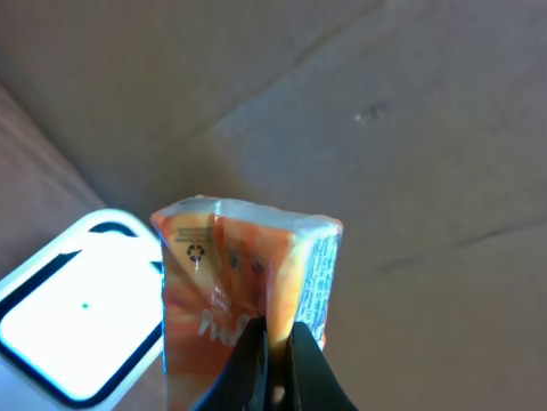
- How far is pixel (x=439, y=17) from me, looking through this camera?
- 167 mm.
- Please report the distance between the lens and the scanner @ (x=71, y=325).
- 187 mm.
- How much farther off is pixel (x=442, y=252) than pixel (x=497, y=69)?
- 59 mm.
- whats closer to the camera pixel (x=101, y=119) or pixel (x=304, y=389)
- Pixel (x=304, y=389).
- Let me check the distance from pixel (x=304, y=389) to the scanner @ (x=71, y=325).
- 169 mm.
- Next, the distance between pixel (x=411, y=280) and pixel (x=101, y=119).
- 252 mm.
